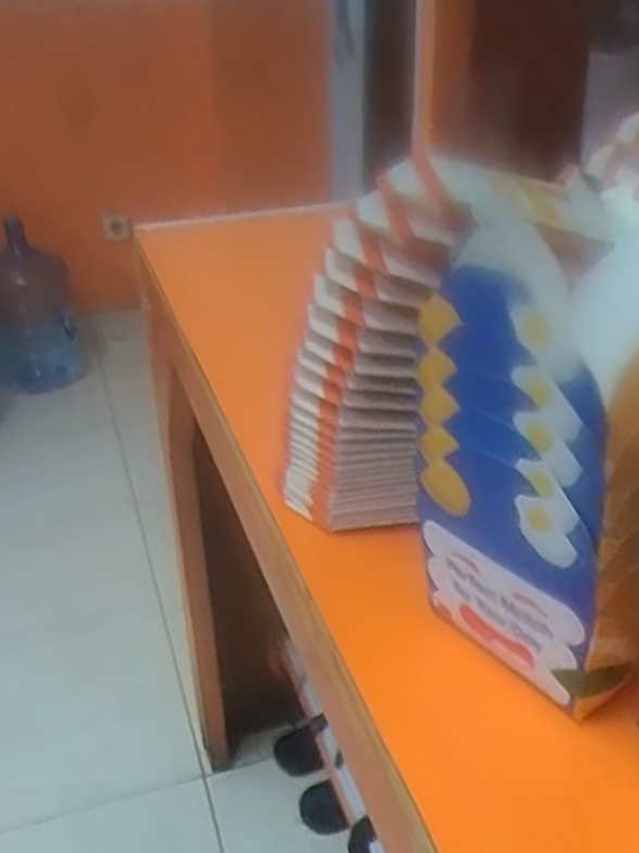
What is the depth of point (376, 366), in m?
0.423
